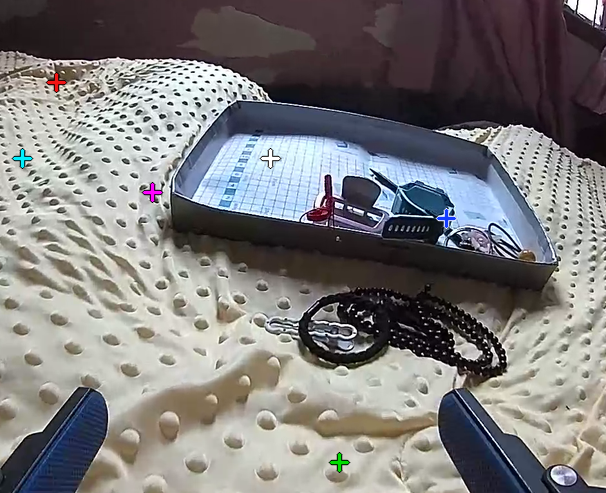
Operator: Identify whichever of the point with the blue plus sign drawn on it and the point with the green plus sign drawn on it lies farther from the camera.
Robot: The point with the blue plus sign drawn on it
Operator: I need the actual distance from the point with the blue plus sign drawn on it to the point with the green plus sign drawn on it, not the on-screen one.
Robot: ~0.215 meters
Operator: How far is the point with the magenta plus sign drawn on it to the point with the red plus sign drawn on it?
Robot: ~0.438 meters
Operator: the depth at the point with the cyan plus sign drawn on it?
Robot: ~0.331 meters
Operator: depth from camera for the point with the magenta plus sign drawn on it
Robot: ~0.324 meters
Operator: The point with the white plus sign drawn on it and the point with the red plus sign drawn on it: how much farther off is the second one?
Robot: ~0.123 meters
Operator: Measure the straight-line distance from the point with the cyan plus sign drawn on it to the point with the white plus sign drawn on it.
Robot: ~0.270 meters
